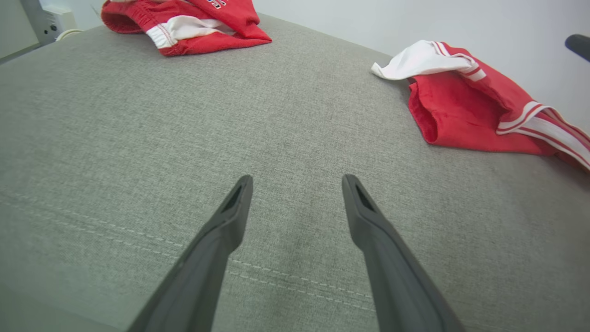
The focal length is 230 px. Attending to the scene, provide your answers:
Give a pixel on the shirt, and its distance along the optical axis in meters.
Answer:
(465, 115), 0.232 meters

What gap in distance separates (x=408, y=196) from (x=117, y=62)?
28.4cm

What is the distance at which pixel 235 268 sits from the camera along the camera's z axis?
14.3cm

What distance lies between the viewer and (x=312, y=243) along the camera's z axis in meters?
0.150

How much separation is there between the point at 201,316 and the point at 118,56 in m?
0.254

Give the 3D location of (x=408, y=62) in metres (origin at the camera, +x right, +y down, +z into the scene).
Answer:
(0.152, -0.152, 0.287)

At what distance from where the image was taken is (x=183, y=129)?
169mm

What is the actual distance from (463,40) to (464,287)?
628mm

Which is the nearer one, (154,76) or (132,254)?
(132,254)

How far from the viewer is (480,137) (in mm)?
226

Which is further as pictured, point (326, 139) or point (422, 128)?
point (422, 128)

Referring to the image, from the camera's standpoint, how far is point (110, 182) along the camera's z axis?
0.144m

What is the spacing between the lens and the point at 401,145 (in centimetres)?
20.4

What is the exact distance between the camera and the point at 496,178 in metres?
0.206

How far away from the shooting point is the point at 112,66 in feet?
0.636

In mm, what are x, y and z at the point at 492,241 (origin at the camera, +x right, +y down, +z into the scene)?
(158, 51, 170)

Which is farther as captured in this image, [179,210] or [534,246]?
[534,246]

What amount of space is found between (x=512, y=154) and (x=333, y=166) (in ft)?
0.723
